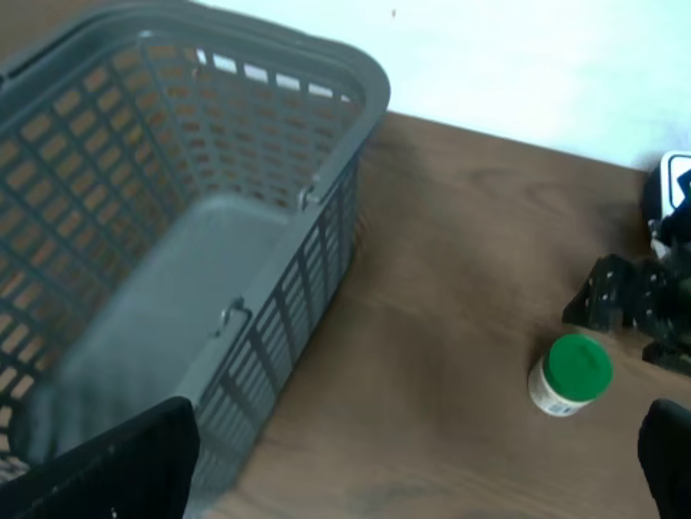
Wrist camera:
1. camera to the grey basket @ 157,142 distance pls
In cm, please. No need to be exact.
52 cm
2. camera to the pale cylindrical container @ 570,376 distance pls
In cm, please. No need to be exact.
47 cm
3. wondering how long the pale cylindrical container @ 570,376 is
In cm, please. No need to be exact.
10 cm
